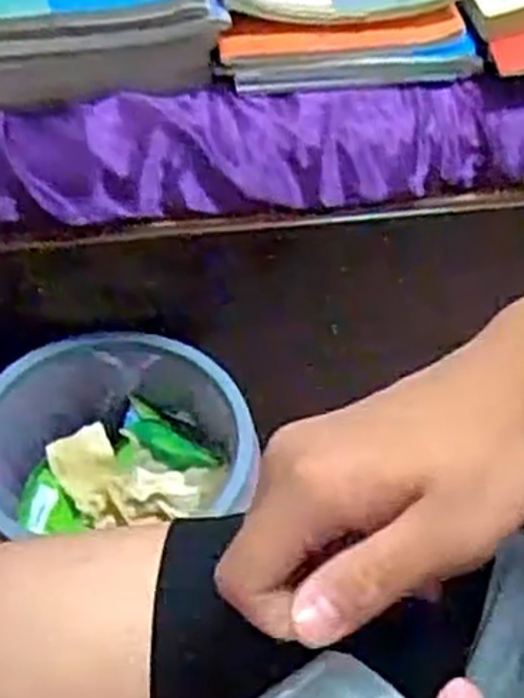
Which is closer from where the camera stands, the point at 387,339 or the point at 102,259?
the point at 102,259

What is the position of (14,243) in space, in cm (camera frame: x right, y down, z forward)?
(-20.4, -8.6, 82.9)

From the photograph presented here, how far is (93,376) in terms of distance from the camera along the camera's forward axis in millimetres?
935

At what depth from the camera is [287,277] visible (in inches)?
36.11

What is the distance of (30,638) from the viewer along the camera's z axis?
41.3cm

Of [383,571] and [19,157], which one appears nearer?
[383,571]

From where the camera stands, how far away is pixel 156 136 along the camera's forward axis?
0.815 m

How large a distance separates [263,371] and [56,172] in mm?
300

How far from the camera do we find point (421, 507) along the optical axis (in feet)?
1.002

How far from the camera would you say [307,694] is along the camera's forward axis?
311 millimetres

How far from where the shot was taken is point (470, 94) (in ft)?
2.862

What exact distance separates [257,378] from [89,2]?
38.9cm

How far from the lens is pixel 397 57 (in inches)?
34.35

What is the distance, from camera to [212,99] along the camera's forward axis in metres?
0.844

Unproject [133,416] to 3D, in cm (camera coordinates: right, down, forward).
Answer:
(-12.6, 6.7, 96.5)

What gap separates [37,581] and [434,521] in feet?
0.677

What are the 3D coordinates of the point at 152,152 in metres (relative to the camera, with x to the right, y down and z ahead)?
(-0.089, -0.159, 0.819)

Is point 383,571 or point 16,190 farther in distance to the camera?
point 16,190

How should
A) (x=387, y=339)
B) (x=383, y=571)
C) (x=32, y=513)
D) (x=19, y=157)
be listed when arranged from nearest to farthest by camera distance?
(x=383, y=571) → (x=19, y=157) → (x=32, y=513) → (x=387, y=339)

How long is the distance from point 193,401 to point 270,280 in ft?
0.481

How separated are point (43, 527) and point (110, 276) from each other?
231 mm

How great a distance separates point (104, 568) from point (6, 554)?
54 mm

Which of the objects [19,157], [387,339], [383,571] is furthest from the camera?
[387,339]
